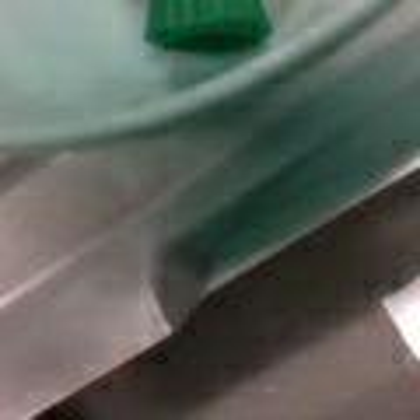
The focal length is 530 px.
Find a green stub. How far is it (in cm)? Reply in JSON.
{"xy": [211, 26], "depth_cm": 8.0}
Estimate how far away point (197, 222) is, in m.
0.102
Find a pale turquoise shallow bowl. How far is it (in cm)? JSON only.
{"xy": [75, 71], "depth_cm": 10.0}
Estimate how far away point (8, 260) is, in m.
0.110
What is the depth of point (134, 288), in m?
0.103
